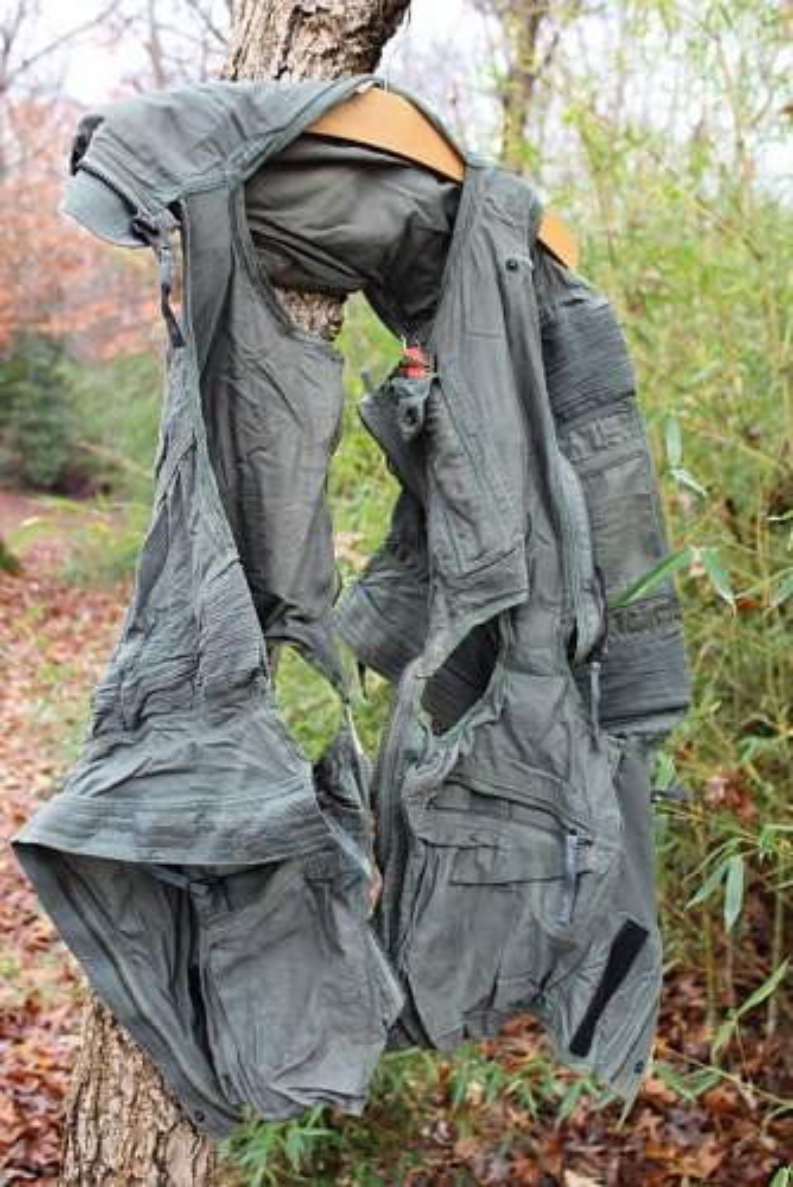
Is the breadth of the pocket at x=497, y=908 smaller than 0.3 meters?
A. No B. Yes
B
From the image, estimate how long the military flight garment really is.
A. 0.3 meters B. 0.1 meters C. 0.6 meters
C
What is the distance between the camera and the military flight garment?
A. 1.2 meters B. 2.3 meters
A
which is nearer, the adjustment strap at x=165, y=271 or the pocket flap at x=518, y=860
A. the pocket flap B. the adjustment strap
B
